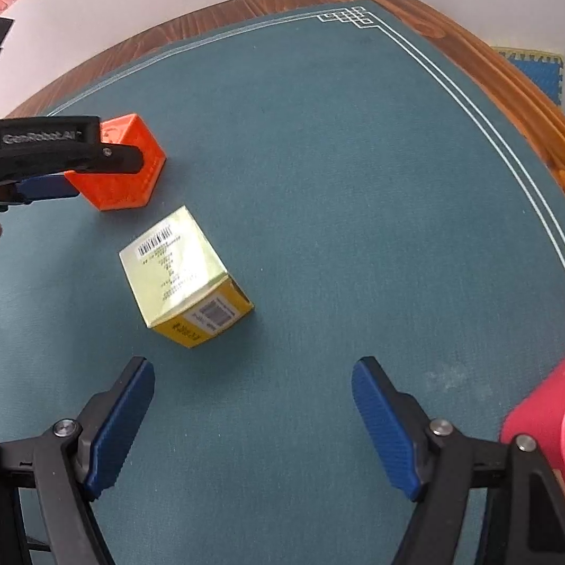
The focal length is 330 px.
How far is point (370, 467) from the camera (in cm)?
13.0
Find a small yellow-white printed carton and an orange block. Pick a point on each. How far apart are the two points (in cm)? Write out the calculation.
Small yellow-white printed carton: pixel (189, 299), depth ≈ 14.2 cm
Orange block: pixel (110, 192), depth ≈ 22.7 cm
Offset across the image ≈ 11.0 cm
Depth offset = 22.7 - 14.2 = 8.5 cm
Distance = √(offset across the image² + depth offset²) = √(11.0² + 8.5²) = 13.9 cm
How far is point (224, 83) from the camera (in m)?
0.29
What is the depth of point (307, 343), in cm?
16.6
